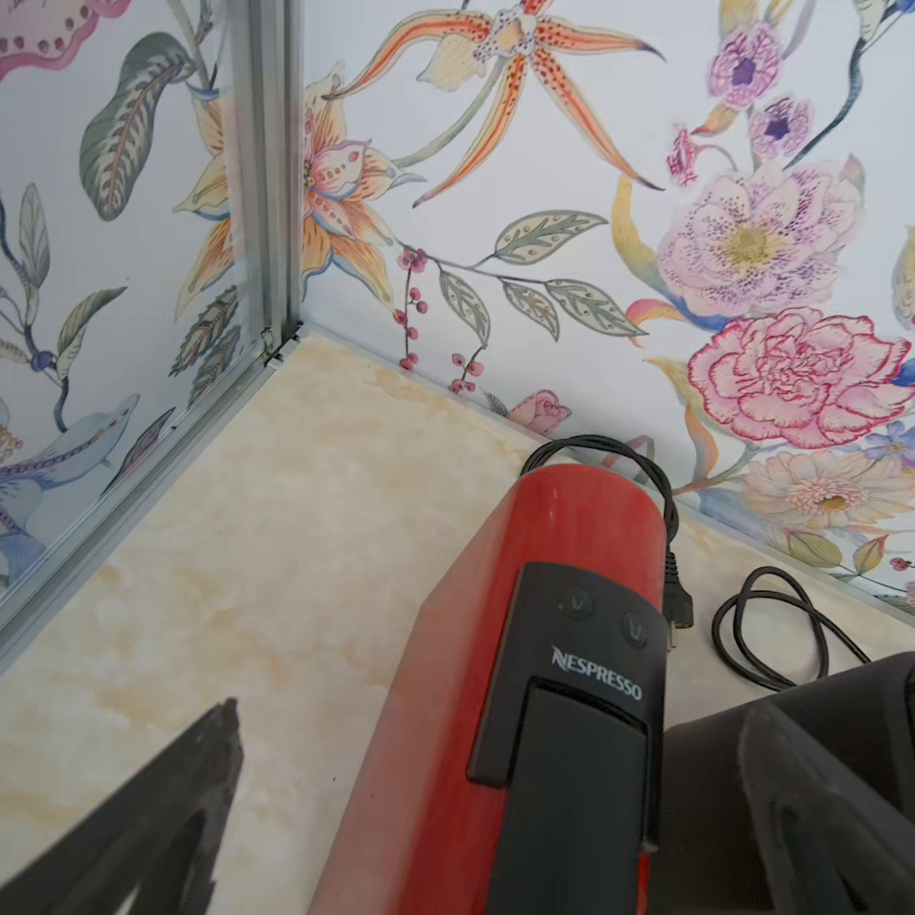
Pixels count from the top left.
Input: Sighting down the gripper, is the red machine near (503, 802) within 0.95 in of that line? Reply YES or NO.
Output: NO
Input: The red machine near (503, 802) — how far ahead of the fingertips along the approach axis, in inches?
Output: About 0.9 in along the axis.
